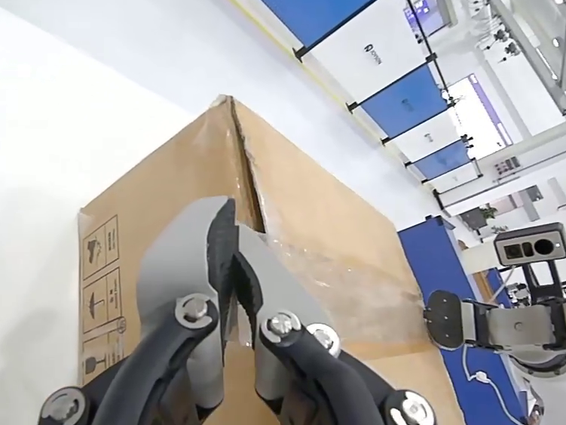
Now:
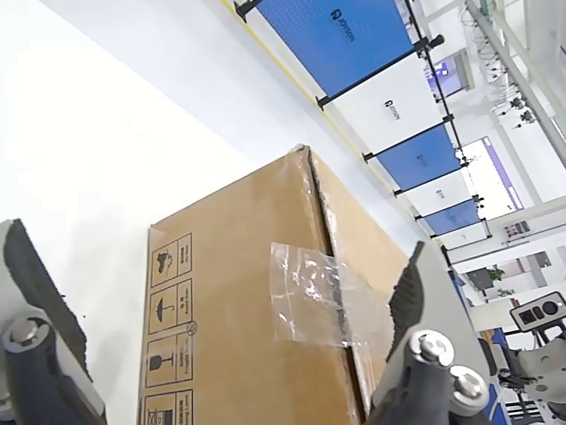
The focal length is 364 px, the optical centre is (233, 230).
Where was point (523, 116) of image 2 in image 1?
[508, 49]
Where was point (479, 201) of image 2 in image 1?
[468, 140]
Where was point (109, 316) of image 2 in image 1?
[35, 318]
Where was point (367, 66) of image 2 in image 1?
[343, 11]
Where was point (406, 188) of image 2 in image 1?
[394, 135]
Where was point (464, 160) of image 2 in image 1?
[451, 100]
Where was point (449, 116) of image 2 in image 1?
[432, 56]
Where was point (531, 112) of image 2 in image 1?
[516, 43]
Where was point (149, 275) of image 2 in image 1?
[81, 266]
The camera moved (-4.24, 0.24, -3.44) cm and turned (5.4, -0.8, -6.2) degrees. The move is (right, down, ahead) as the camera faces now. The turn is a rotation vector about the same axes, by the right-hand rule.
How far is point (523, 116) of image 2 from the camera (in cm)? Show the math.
Same point in image 1: (508, 49)
Lens distortion: too large to triangulate
Estimated depth ≈ 540.0 cm
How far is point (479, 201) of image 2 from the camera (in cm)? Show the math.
Same point in image 1: (468, 140)
Lens distortion: too large to triangulate
Estimated depth ≈ 554.2 cm
